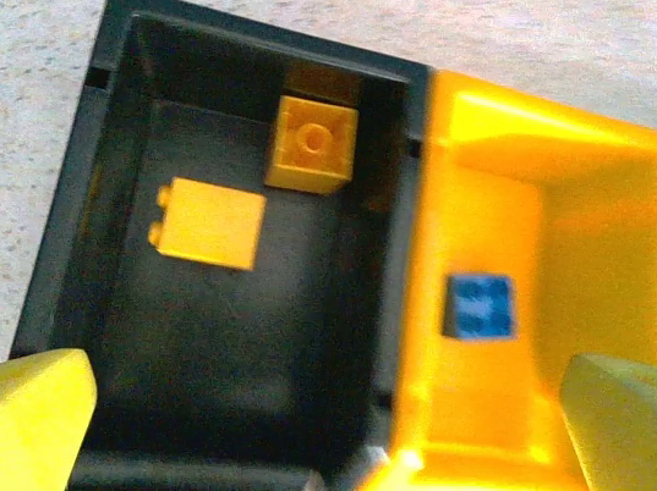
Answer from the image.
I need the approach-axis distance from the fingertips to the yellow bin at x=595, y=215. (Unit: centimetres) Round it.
about 14 cm

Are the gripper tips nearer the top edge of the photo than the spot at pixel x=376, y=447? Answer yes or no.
yes

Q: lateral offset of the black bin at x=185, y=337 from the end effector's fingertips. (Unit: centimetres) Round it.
6 cm left

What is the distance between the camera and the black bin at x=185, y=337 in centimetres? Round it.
about 22 cm

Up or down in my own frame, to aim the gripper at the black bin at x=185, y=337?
down

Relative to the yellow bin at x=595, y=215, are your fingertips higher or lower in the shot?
lower

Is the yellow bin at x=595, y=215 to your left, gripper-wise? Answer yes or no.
no

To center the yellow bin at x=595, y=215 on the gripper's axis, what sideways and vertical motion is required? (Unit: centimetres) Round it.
13 cm right, then 4 cm down

